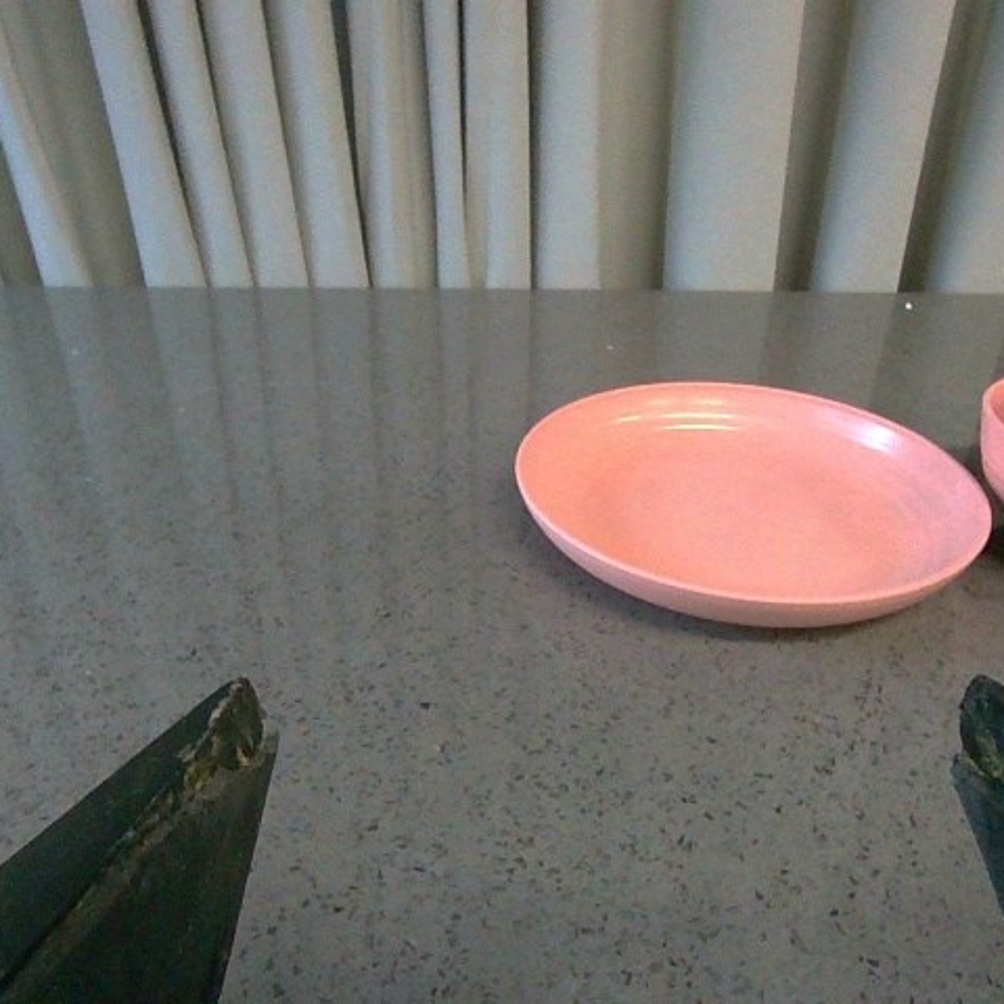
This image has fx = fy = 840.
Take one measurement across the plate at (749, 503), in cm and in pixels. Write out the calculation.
True size ≈ 18.2 cm
Opposite edges: (515, 474), (987, 538)
Size in the image = √((987 - 515)² + (538 - 474)²) = 476 px
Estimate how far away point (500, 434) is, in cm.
45.2
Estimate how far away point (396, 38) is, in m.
0.61
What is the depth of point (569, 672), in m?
0.28
